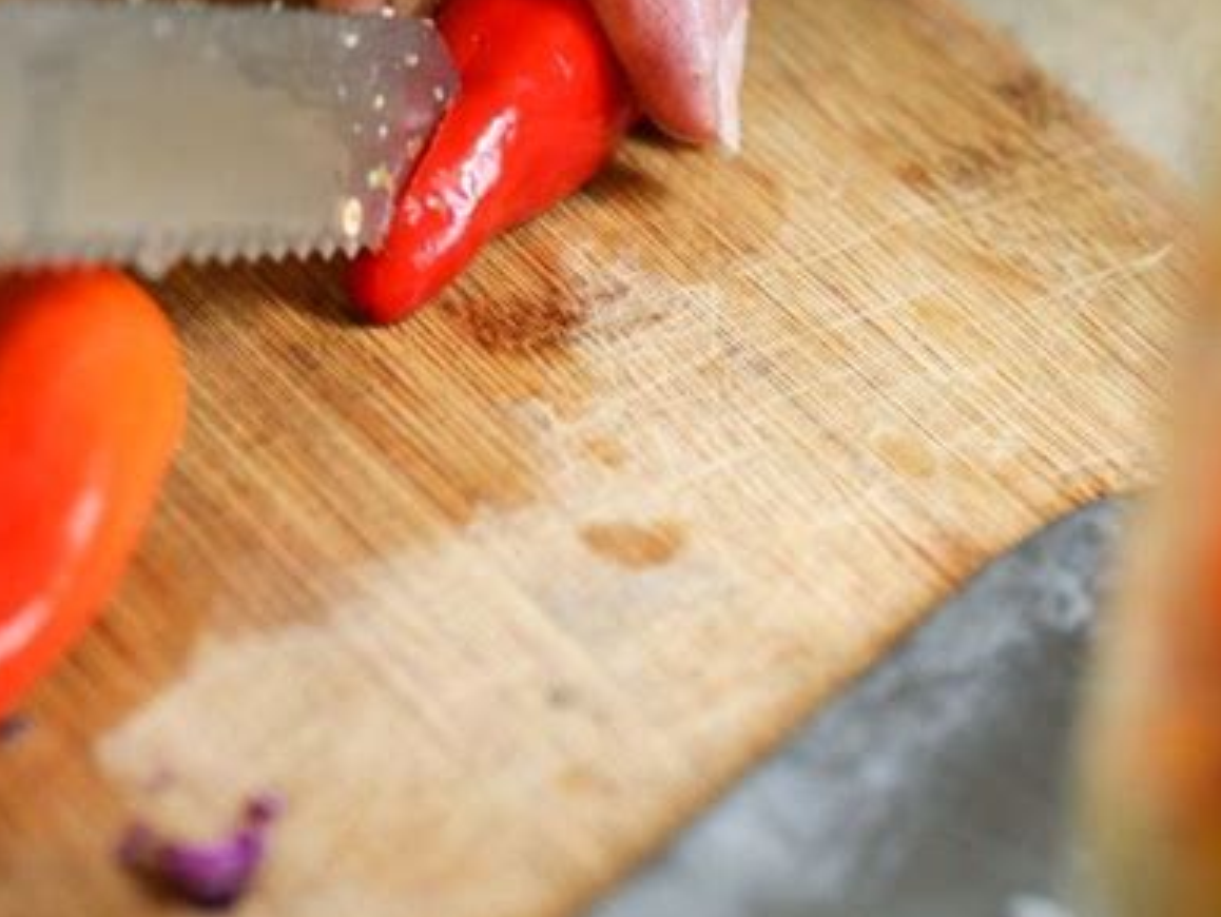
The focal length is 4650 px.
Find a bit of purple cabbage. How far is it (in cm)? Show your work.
Location: (207, 858)
Endpoints: (124, 867), (267, 845)
Apparent size = sqrt((267 - 124)^2 + (867 - 845)^2) = 145 px
Actual size ≈ 1.6 cm
Distance from the camera = focal length * actual size / apparent size = 4650 * 1.6 / 145 = 51.3 cm
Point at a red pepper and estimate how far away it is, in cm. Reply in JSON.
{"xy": [1, 504], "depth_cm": 53.8}
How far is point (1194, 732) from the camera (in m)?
0.433
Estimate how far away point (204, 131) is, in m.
0.557
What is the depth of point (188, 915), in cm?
52.2
